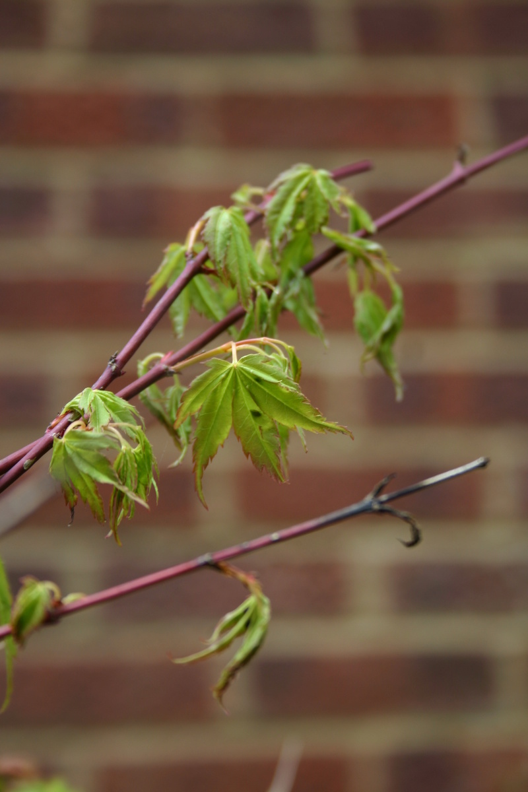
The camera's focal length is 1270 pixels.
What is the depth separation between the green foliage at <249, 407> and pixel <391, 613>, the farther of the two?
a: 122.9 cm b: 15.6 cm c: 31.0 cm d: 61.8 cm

d

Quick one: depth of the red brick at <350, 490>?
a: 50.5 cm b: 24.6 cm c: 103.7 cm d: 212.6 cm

c

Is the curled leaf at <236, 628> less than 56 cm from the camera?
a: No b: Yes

b

